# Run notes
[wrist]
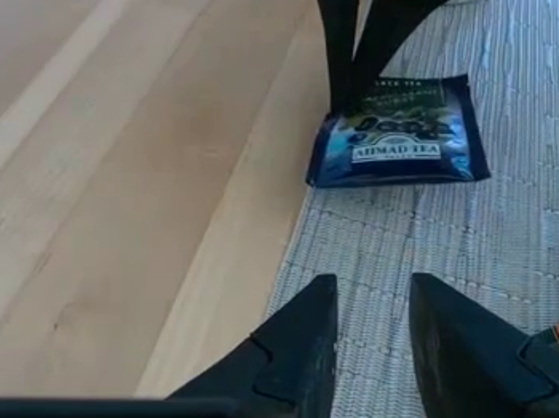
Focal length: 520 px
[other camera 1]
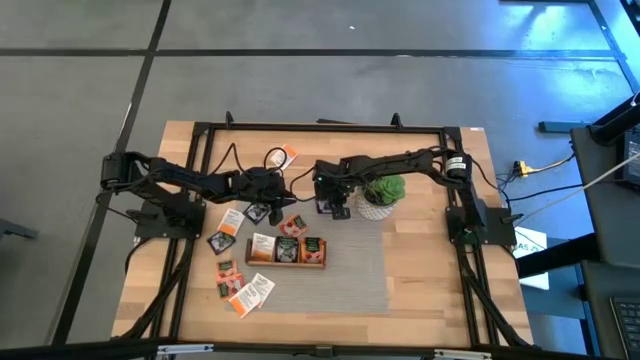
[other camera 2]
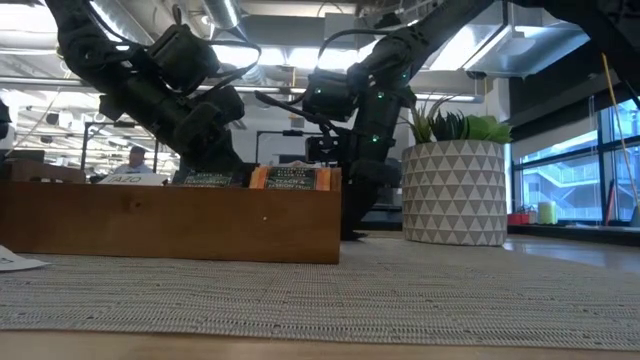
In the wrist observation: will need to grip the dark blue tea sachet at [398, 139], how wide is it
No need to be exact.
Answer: 69 mm
